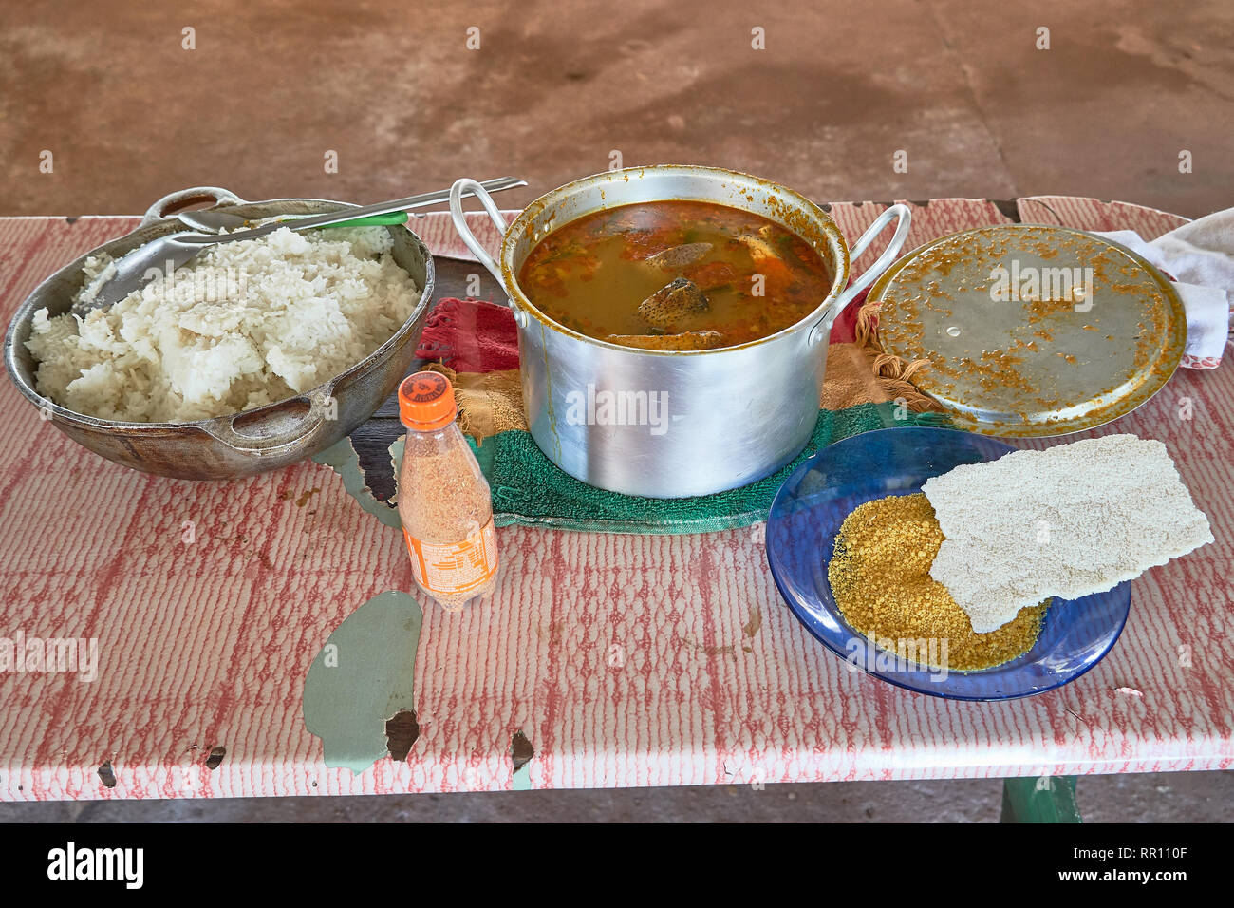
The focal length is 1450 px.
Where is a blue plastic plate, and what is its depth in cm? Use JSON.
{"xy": [907, 476], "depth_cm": 97.7}
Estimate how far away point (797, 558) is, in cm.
91.7
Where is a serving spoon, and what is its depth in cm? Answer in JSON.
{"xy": [197, 243], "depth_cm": 106.4}
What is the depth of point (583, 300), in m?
0.976
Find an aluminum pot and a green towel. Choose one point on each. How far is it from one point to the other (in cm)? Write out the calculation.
Aluminum pot: pixel (673, 388), depth ≈ 88.6 cm
Green towel: pixel (634, 514), depth ≈ 97.1 cm
Gap across the image ≈ 8.4 cm
Depth gap = 97.1 - 88.6 = 8.5 cm
Distance = √(gap across the image² + depth gap²) = √(8.4² + 8.5²) = 12.0 cm
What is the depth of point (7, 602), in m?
0.943
